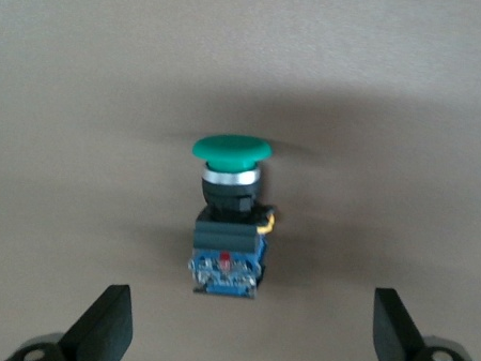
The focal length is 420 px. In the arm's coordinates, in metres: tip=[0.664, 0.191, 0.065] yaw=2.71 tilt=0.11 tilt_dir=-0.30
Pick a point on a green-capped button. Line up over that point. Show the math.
Green-capped button: at (230, 222)
Where the gripper would land: (276, 238)
Offset right in the image ≈ -0.019 m
Offset up in the image ≈ 0.019 m
Image right, in the arm's axes = (cos(yaw), sin(yaw)) = (cos(2.71), sin(2.71)) = (-0.908, 0.418)
Image up, in the arm's axes = (-sin(yaw), cos(yaw)) = (-0.418, -0.908)
Move = offset right * image right + offset up * image up = -0.019 * (-0.908, 0.418) + 0.019 * (-0.418, -0.908) = (0.009, -0.025) m
New position = tip + move = (0.664, 0.191) + (0.009, -0.025) = (0.673, 0.166) m
Distance to move = sqrt(0.009^2 + (-0.025)^2) = 0.027 m
Lined up to begin with (within 0.02 m)? 0.027 >= 0.02, so no
